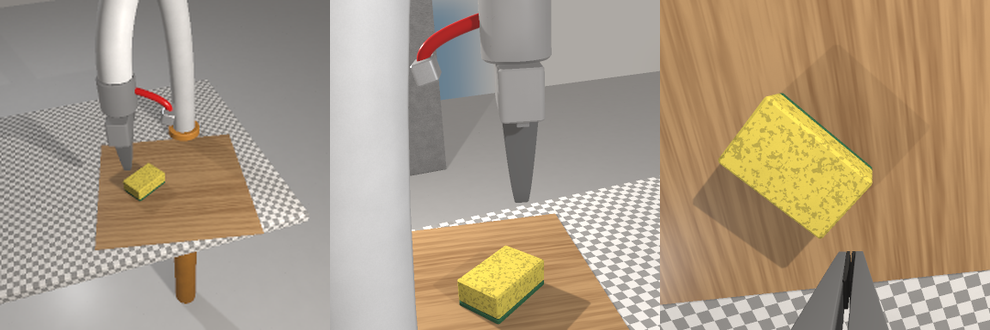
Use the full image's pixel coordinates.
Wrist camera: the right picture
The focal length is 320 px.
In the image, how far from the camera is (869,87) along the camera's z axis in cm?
22.9

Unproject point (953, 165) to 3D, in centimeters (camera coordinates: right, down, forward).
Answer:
(9.8, 0.0, 23.5)

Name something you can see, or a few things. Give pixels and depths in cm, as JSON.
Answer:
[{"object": "sponge", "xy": [796, 164], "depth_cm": 21.6}]

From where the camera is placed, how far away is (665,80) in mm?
250

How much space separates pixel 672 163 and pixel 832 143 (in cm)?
13.1

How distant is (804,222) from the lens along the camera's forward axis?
22.7 centimetres

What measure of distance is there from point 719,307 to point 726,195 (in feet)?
0.361

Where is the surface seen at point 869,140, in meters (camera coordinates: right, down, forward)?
(0.034, -0.018, 0.240)

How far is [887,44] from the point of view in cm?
21.9

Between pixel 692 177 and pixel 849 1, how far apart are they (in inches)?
6.94

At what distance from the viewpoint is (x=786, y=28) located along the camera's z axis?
227 millimetres

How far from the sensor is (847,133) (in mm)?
241

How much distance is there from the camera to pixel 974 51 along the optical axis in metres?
0.211

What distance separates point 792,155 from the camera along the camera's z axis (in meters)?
0.215

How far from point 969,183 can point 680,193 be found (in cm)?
22.7
